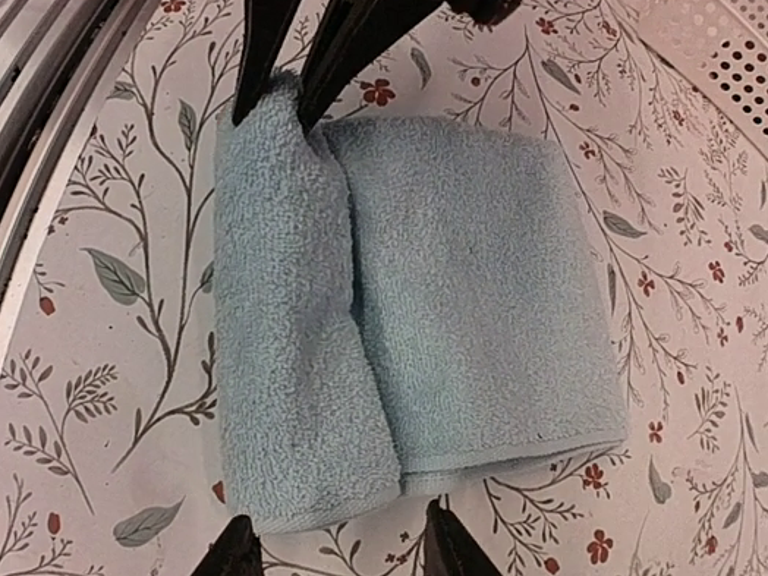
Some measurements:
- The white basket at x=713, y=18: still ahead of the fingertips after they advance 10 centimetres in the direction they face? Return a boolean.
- true
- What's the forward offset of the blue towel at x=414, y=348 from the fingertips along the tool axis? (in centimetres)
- 9.3 centimetres
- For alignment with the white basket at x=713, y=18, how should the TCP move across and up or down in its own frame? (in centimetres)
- right 29.4 centimetres, up 15.4 centimetres
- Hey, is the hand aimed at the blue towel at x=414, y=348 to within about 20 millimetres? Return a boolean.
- false
